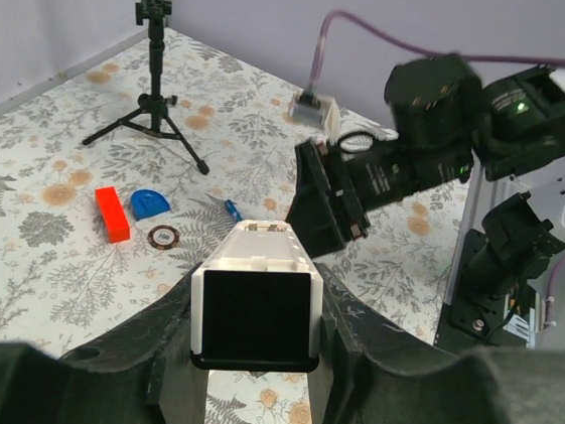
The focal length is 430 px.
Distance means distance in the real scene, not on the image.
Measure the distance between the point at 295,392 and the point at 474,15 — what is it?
646 millimetres

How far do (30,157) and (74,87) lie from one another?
0.188 meters

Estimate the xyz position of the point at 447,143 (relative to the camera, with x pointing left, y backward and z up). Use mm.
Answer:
(-140, -372, 58)

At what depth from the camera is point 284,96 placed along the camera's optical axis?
85.8cm

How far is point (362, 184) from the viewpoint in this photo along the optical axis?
0.403 metres

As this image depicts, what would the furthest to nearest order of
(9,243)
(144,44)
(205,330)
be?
1. (144,44)
2. (9,243)
3. (205,330)

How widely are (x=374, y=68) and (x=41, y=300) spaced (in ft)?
2.250

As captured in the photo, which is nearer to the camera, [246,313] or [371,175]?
[246,313]

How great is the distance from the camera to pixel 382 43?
0.802m

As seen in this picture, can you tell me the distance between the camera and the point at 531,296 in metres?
0.640

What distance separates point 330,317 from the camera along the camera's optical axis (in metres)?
0.095

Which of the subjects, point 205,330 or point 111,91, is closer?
point 205,330

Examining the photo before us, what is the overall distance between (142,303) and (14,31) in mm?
476

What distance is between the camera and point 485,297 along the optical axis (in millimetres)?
605

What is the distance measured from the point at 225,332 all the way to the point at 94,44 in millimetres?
866

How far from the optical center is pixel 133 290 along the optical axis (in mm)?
501

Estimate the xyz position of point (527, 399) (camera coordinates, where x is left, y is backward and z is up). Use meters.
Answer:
(-0.018, -0.032, -0.014)

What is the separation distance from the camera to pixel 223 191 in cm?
64.2

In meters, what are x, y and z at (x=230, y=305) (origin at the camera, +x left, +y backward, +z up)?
(0.012, -0.097, -0.021)

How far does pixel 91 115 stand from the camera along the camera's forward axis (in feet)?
2.264

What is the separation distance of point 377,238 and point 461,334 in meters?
0.175

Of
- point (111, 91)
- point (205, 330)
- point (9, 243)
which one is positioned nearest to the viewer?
point (205, 330)

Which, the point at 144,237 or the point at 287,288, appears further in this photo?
the point at 144,237
